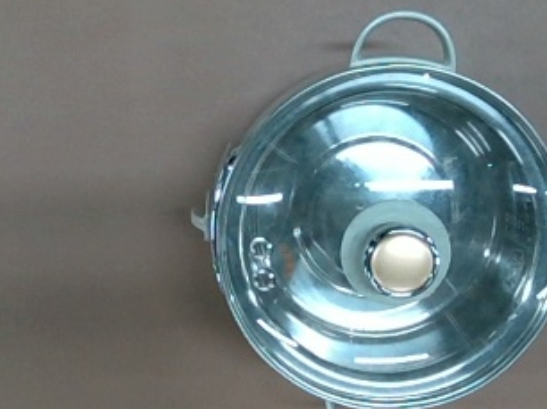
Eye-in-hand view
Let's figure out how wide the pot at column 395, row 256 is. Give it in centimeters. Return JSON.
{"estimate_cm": 24.3}
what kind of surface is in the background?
a plain brownish surface
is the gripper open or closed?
you can't tell, since no gripper is clearly visible in the photo.
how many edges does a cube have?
twelve edges
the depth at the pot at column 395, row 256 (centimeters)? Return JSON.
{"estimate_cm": 42.3}
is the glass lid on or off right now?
the glass lid is on.
